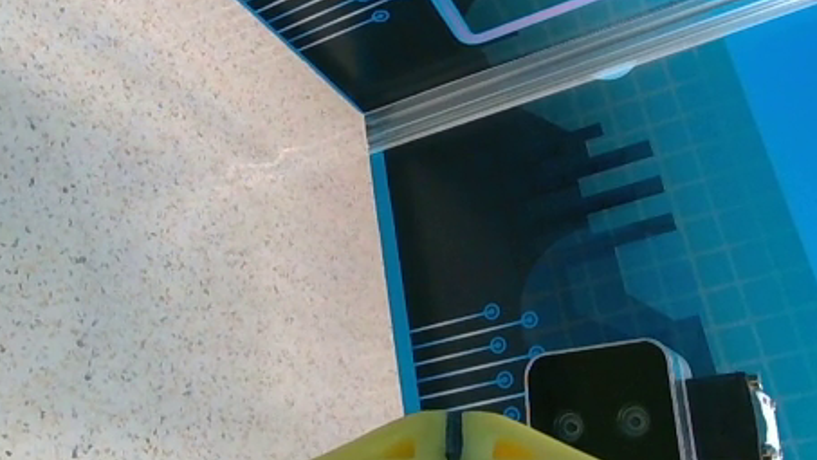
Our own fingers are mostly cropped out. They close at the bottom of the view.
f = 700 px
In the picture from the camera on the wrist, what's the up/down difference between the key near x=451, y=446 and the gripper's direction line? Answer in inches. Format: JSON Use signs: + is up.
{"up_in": 0.5}
